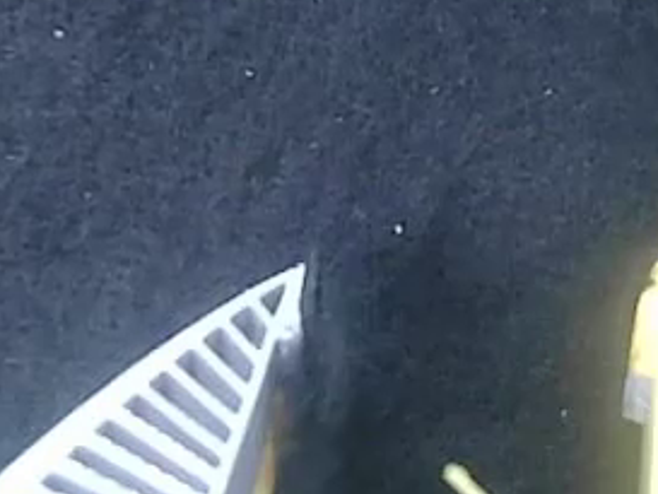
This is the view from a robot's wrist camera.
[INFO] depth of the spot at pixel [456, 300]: 16.1 cm
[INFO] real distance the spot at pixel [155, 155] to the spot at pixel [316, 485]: 5.4 cm
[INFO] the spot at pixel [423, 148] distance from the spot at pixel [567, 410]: 4.4 cm
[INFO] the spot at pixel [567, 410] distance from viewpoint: 15.8 cm
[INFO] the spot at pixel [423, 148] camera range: 16.3 cm
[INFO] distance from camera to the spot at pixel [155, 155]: 16.6 cm
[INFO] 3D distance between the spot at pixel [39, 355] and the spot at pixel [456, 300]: 6.1 cm
